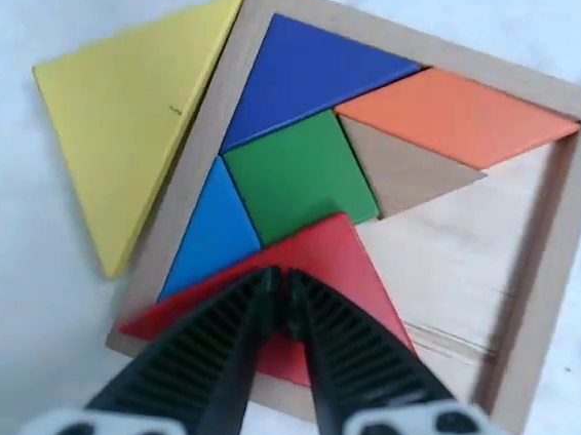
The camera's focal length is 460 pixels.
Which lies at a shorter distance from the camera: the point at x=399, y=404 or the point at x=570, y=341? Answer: The point at x=399, y=404.
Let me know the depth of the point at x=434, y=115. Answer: About 5.6 inches.
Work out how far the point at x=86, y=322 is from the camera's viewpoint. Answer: About 5.4 inches.
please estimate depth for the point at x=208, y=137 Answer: About 5.7 inches.
